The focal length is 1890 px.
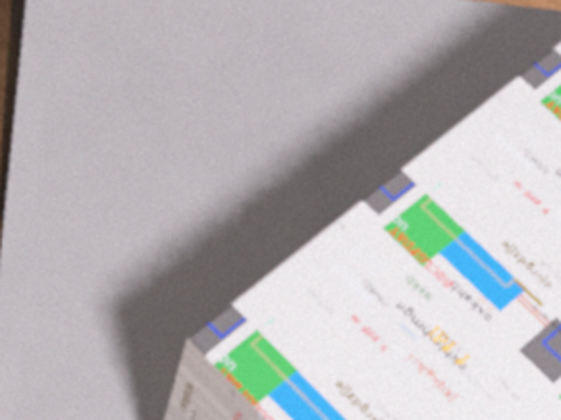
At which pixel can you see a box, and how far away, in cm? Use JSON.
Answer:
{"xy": [531, 268], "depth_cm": 43.5}

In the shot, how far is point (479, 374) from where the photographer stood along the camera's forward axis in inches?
16.51

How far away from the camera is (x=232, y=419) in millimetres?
420

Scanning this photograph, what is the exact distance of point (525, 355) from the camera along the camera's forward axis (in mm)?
424

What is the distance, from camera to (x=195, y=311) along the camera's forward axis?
50.4 cm
